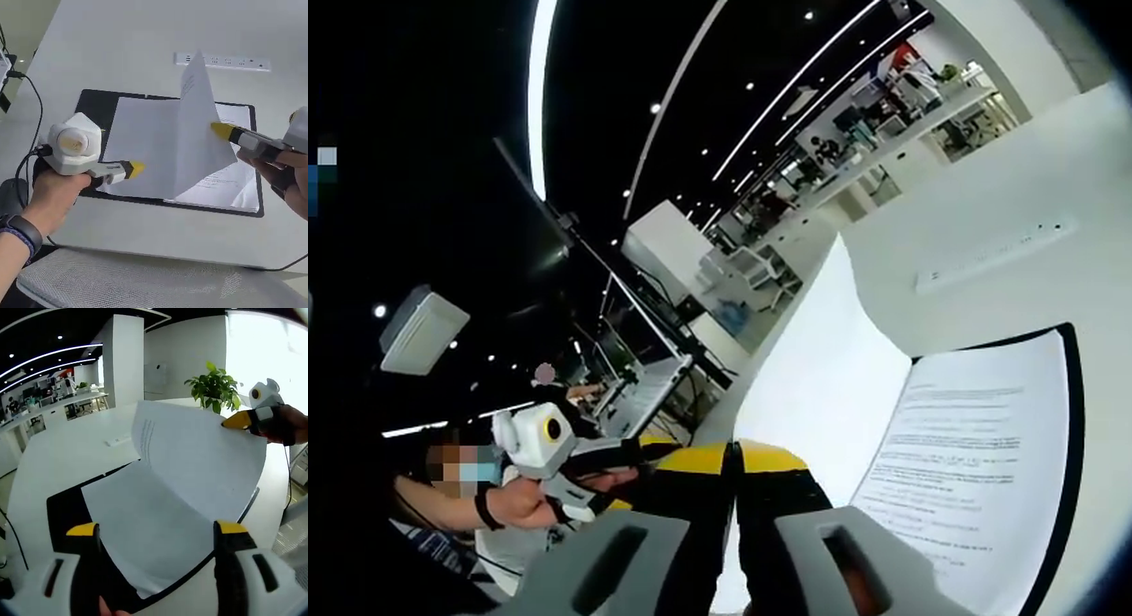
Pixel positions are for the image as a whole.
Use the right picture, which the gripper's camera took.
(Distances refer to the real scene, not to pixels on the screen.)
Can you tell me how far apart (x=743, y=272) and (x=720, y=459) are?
355.1cm

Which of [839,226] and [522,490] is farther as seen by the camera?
[839,226]

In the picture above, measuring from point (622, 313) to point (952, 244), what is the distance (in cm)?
72.1

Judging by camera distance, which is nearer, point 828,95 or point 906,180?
point 906,180

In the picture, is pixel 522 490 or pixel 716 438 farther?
pixel 716 438

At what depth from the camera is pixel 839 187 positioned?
7.257ft

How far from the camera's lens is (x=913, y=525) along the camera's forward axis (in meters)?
0.126

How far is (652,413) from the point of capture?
53.8 cm

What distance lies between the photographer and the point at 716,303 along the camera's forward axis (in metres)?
4.416

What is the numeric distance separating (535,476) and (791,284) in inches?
134.59

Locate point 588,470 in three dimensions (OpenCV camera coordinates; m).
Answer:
(-0.150, 0.183, 0.264)

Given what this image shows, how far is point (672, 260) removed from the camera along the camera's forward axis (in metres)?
4.505

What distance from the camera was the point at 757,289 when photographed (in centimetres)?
364.5

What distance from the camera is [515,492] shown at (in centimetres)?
20.8

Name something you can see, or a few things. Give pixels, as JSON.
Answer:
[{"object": "printed page", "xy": [976, 435]}, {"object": "sheet", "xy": [825, 354]}]

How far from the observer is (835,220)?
98.72 inches

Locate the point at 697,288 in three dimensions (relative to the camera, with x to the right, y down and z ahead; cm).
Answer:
(-33.9, -30.9, 446.9)

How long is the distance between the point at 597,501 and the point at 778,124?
6.469 meters
